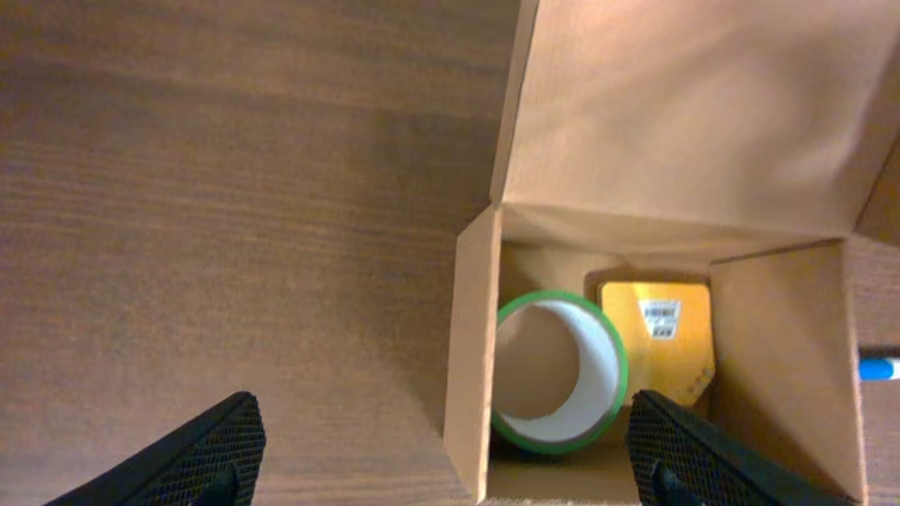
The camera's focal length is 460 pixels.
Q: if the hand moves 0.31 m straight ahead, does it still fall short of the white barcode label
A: No
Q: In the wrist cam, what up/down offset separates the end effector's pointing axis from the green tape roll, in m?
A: Down: 0.134 m
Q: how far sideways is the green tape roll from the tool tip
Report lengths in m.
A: Right: 0.059 m
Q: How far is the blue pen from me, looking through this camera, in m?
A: 0.327 m
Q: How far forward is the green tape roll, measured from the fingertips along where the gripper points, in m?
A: 0.116 m
